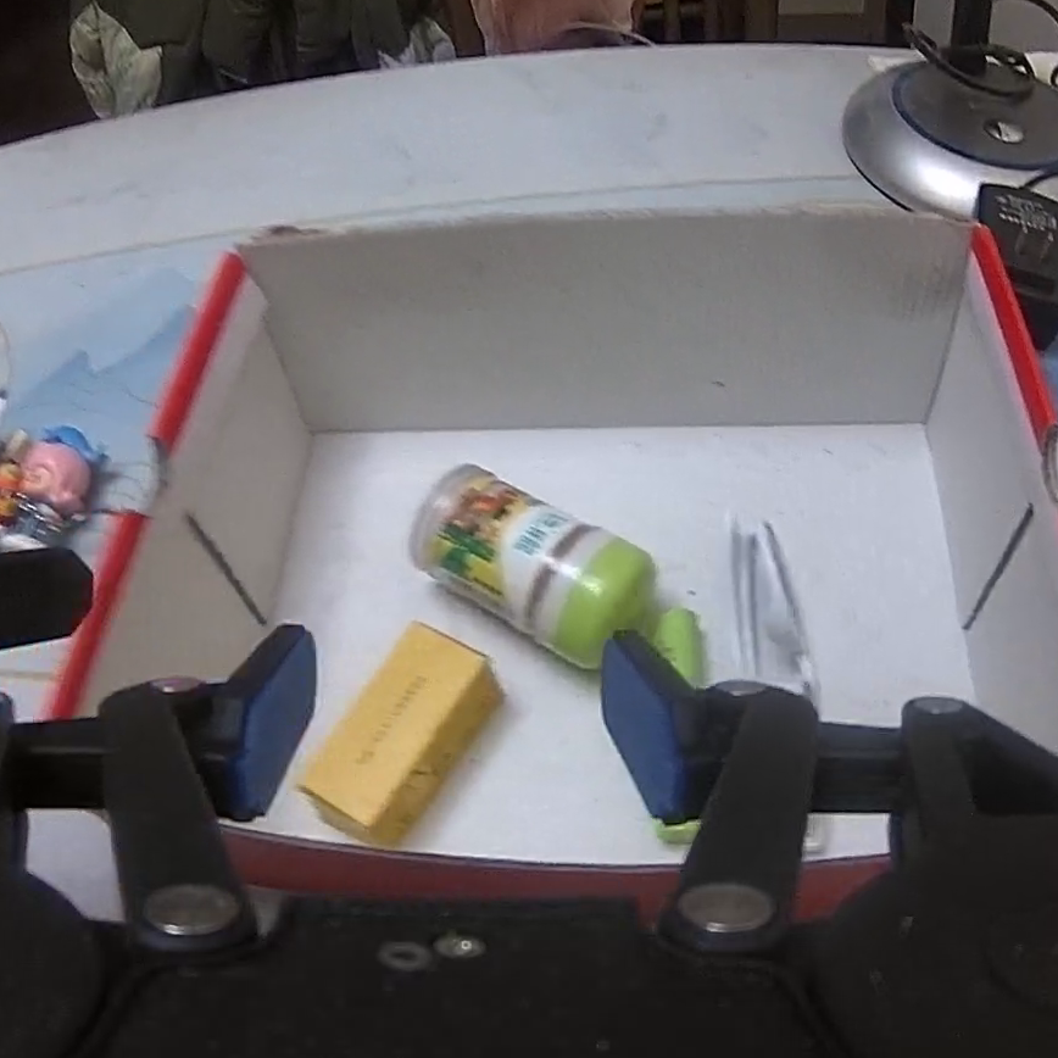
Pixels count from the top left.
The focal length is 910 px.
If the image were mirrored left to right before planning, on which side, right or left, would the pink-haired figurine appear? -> right
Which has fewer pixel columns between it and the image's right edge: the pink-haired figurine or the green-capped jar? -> the green-capped jar
